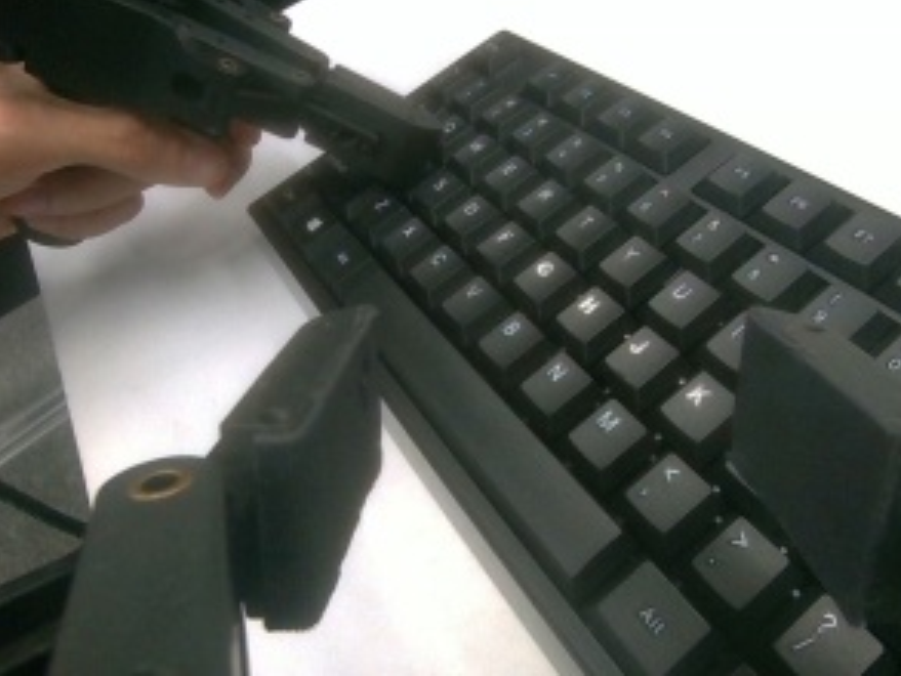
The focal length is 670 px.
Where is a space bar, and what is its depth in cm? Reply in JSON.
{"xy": [548, 511], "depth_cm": 14.4}
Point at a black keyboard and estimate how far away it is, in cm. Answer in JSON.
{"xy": [564, 268], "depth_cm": 18.2}
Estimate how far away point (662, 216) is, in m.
0.183
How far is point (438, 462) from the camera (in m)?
0.164
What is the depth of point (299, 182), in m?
0.247
